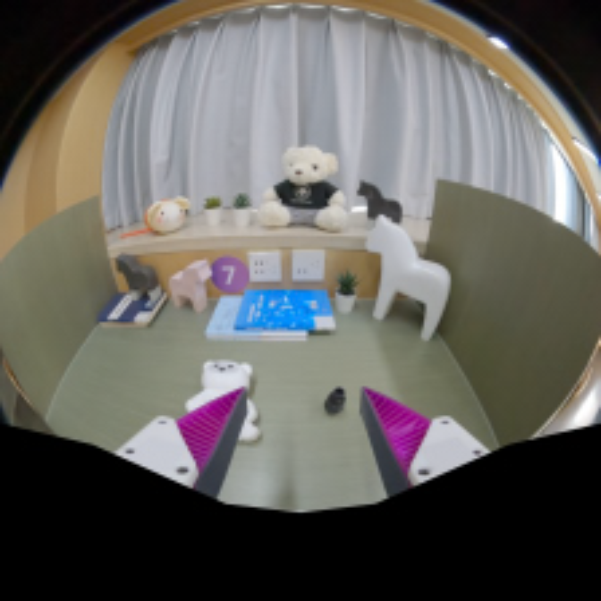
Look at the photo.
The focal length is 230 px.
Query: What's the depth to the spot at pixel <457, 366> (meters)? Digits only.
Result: 0.449
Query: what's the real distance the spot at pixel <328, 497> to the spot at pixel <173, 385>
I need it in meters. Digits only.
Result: 0.362
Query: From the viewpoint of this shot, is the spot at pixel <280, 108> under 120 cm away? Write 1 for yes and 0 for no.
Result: 1
